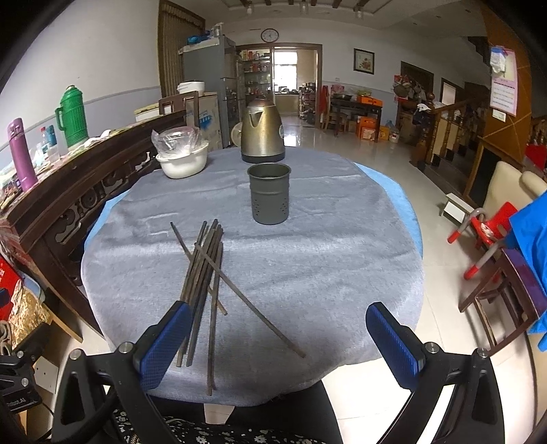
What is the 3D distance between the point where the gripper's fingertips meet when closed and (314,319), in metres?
0.159

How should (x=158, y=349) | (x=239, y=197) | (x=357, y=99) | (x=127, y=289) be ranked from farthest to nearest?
1. (x=357, y=99)
2. (x=239, y=197)
3. (x=127, y=289)
4. (x=158, y=349)

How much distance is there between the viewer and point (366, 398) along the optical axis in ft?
1.960

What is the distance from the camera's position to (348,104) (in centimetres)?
324.2

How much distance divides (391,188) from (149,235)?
611mm

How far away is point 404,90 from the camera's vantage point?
308.4 cm

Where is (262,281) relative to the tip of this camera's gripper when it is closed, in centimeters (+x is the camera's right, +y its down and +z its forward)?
(-2.2, 2.4, 17.9)

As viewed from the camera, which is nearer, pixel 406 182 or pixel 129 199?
pixel 129 199

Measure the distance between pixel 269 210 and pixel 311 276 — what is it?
0.146 meters

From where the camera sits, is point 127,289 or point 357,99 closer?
point 127,289

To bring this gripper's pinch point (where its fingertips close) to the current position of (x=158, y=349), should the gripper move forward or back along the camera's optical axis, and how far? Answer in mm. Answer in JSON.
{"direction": "back", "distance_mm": 61}

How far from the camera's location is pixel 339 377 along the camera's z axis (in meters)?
0.678

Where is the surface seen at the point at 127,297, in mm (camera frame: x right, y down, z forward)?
(-242, 93, 271)

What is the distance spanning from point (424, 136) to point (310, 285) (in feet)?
10.785

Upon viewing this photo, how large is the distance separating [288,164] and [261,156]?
90 millimetres

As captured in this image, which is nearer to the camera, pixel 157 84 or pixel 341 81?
pixel 157 84

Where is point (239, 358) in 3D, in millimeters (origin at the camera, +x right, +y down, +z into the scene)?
(-45, 143, 226)

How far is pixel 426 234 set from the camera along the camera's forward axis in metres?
1.324

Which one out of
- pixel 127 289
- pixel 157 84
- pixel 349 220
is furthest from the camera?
pixel 157 84

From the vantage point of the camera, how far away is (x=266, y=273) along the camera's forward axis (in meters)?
0.320

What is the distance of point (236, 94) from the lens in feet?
9.289

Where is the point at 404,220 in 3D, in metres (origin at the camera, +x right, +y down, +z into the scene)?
(0.290, -0.047, 0.412)

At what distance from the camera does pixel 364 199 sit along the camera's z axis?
474 mm

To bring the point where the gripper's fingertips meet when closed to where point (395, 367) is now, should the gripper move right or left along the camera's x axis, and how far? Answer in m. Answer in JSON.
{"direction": "right", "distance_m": 0.050}

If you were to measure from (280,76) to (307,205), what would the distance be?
4.717 metres

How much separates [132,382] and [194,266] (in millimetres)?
288

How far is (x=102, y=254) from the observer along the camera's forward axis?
33.6 cm
